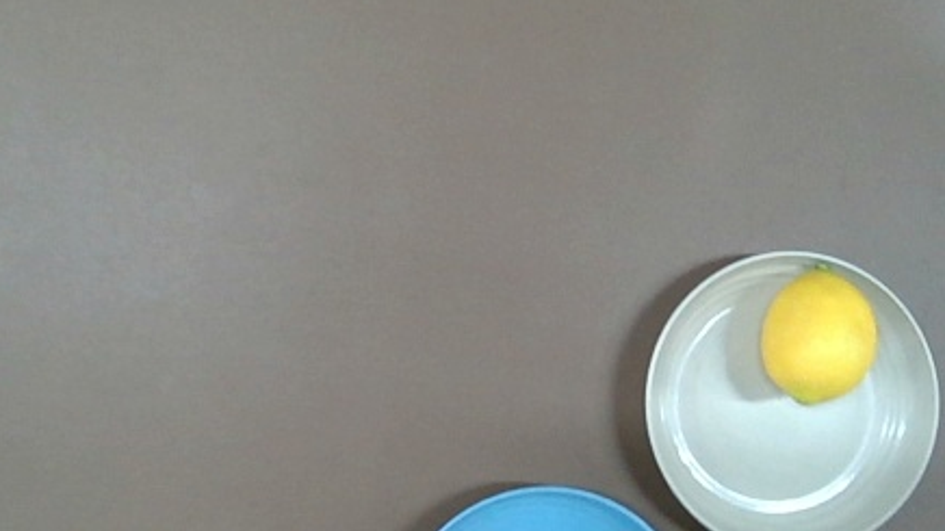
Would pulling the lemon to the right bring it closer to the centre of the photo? no
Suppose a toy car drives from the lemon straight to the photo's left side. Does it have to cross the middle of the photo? yes
